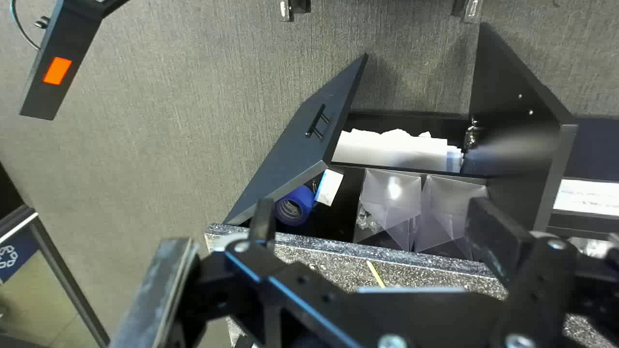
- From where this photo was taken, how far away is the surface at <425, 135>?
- The surface at <425, 135> has a depth from the camera of 122 cm.
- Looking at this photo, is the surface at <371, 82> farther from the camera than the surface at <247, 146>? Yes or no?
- No
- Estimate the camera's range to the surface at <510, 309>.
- Along the camera's viewing axis, the surface at <510, 309> is 8 cm out.
